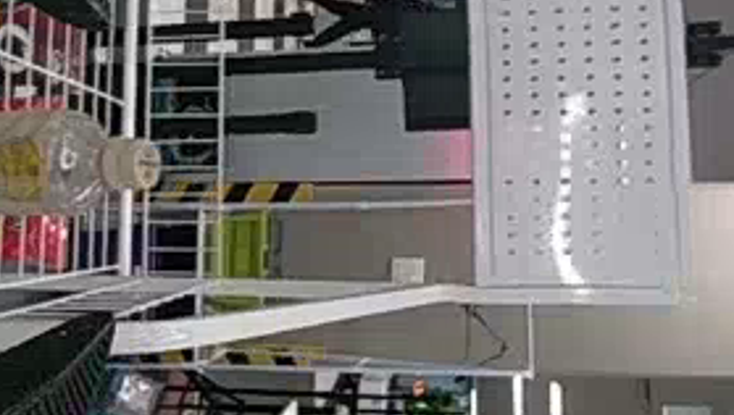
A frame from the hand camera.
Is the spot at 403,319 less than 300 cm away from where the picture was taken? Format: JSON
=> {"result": true}
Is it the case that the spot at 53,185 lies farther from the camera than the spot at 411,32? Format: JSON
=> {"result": false}
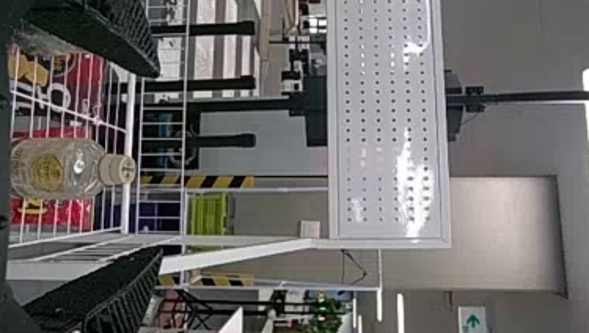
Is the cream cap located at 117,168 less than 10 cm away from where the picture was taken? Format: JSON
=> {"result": false}
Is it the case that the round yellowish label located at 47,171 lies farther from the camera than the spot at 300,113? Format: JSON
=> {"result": false}
